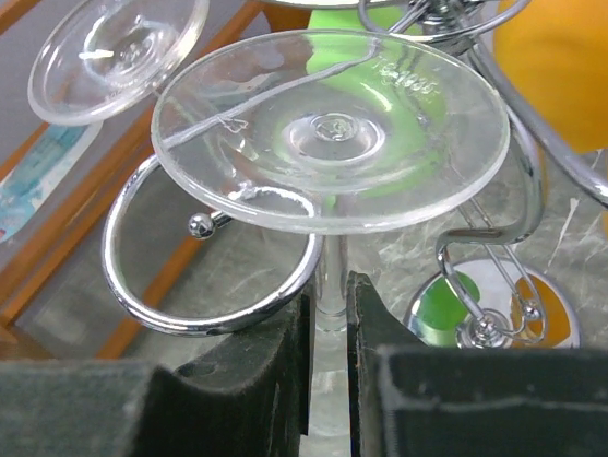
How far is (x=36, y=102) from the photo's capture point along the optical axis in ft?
0.507

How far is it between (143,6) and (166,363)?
39.7 centimetres

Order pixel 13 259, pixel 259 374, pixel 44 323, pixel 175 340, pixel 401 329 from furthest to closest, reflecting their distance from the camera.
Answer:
pixel 44 323 > pixel 175 340 > pixel 13 259 > pixel 401 329 > pixel 259 374

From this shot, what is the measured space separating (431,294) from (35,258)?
33.3 centimetres

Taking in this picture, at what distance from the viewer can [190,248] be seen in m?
0.542

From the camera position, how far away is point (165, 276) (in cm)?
53.4

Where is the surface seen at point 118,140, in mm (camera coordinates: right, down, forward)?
(-173, -83, 464)

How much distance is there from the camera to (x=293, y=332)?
9.6cm

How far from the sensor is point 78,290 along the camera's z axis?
1.931 ft

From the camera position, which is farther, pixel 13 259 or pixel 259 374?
pixel 13 259

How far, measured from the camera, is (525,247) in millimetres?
419

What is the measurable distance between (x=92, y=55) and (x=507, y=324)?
334mm

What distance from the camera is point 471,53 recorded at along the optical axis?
0.150 m

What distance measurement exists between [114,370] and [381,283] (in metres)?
0.430

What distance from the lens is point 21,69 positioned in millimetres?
530

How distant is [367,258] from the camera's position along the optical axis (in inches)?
18.73

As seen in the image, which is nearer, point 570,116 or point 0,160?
point 570,116

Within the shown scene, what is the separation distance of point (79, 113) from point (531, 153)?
0.147 m

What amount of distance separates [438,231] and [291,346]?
394 millimetres

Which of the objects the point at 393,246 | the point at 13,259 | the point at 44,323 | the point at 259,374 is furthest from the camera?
the point at 44,323

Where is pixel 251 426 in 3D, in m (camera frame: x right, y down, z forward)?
(-0.006, 0.023, 0.057)

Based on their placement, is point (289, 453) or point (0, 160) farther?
point (0, 160)

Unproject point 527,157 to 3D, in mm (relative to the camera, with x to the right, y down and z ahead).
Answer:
(79, -25, 160)
